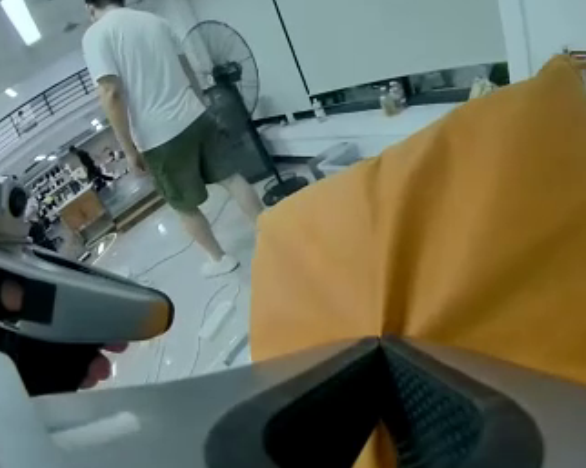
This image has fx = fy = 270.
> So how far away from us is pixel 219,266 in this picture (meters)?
~1.883 meters
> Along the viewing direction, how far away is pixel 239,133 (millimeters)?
~2802 millimeters
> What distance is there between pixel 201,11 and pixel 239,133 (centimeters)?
~182.5 centimeters
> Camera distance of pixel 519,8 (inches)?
~25.0 inches
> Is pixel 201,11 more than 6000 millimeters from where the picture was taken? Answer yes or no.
no
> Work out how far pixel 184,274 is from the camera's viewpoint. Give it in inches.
~80.6 inches
